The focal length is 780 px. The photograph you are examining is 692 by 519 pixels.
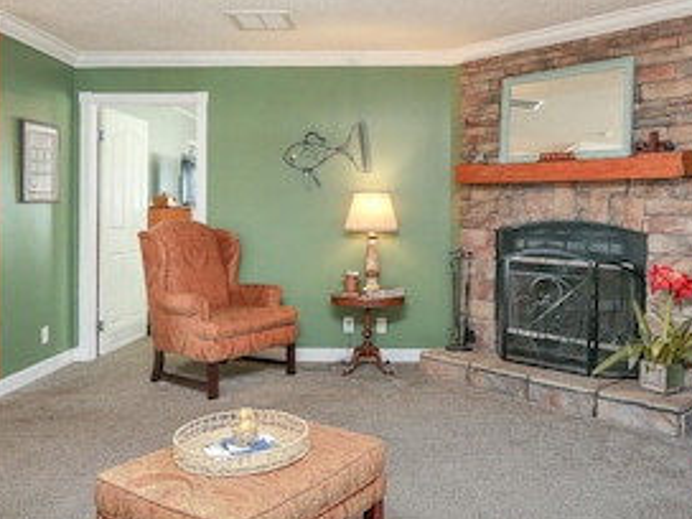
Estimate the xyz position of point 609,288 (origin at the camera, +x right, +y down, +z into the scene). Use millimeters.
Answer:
(1706, 208, 5162)

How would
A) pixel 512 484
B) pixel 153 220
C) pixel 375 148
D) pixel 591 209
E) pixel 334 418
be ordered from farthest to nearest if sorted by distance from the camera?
pixel 153 220
pixel 375 148
pixel 591 209
pixel 334 418
pixel 512 484

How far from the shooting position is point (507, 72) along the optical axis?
19.2 ft

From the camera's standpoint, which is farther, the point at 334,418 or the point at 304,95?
the point at 304,95

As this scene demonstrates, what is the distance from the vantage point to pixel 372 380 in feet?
18.3

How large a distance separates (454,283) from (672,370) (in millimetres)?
2000

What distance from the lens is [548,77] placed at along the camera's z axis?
220 inches

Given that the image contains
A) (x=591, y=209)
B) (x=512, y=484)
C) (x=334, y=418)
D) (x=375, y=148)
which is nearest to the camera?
(x=512, y=484)

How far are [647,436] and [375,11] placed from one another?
3007 millimetres

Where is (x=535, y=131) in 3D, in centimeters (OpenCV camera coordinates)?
(131, -87, 566)

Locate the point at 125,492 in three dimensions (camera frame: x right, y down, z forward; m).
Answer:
(-0.57, 0.60, 1.95)

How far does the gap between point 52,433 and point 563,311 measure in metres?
3.33

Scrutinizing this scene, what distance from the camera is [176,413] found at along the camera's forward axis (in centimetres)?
452

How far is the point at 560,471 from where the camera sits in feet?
11.6

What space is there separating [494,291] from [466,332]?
40 cm

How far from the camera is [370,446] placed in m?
2.35

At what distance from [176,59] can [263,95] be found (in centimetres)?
71

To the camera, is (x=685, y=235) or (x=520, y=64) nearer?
(x=685, y=235)

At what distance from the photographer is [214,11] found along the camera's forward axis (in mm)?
5120

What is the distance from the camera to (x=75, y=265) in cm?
621

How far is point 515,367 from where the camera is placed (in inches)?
208

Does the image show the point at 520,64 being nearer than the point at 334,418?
No

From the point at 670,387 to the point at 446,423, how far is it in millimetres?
1319
